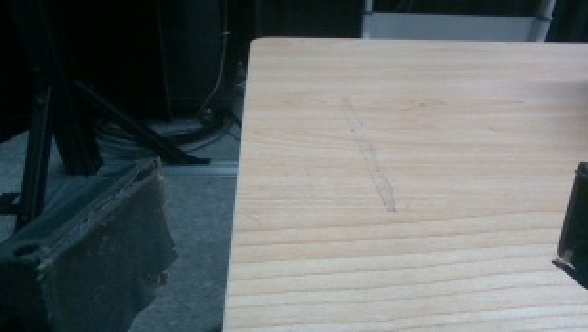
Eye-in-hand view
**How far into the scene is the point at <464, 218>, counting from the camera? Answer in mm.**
200mm

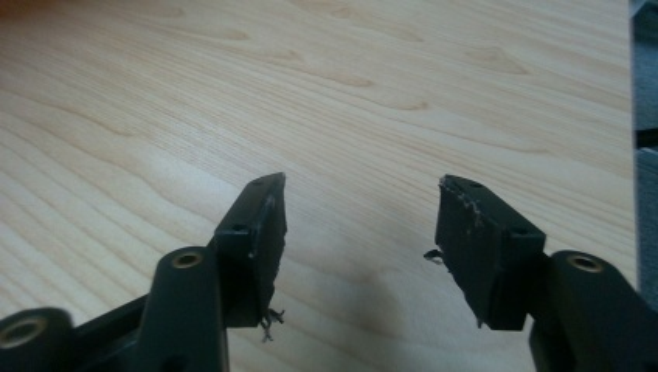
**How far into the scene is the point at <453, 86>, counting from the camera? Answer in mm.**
196mm

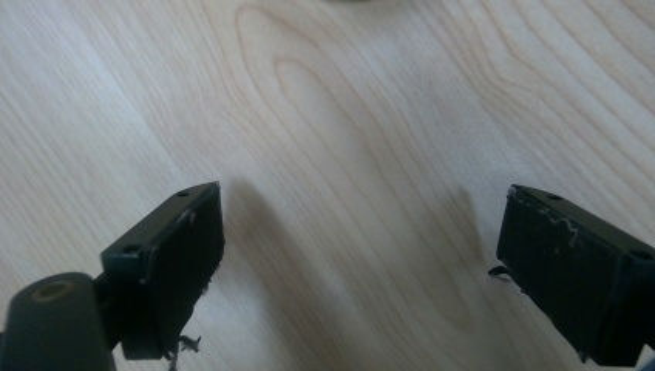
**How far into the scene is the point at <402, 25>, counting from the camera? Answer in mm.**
111mm

